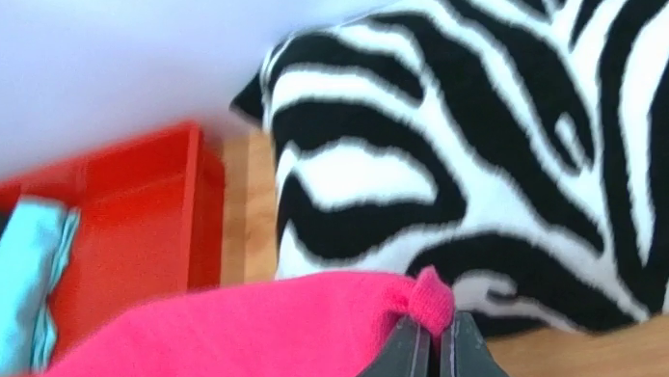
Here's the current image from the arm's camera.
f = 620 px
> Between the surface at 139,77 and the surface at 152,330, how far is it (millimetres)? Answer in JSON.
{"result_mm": 563}
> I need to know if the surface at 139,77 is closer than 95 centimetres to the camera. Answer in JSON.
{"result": true}
